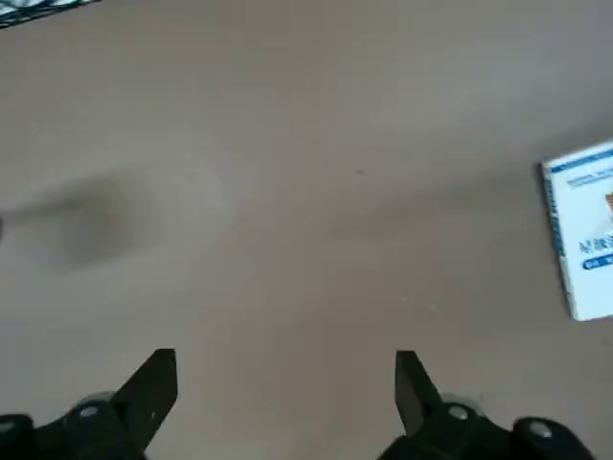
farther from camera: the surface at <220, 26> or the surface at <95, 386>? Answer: the surface at <95, 386>
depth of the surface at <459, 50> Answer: about 48.4 centimetres
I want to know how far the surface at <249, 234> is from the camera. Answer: about 52.6 centimetres
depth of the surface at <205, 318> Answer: about 54.8 centimetres
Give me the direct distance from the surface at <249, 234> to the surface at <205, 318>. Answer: about 14.4 centimetres
